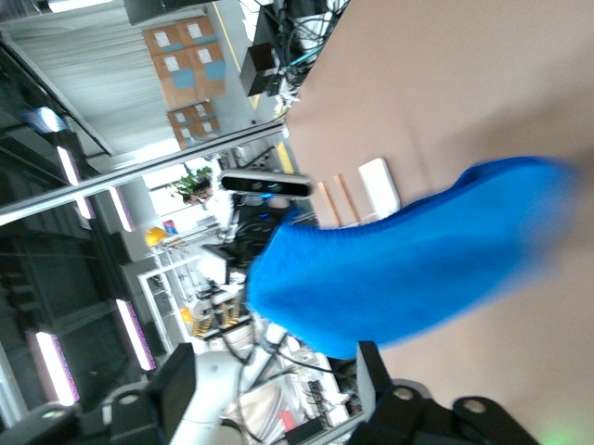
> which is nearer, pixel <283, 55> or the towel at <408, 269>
The towel at <408, 269>.
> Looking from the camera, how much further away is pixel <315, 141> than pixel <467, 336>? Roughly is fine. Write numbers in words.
Sixteen inches.
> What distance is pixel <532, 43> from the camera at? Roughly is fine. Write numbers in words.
Seventeen inches.
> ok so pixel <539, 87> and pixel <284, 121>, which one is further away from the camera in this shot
Pixel <284, 121>.
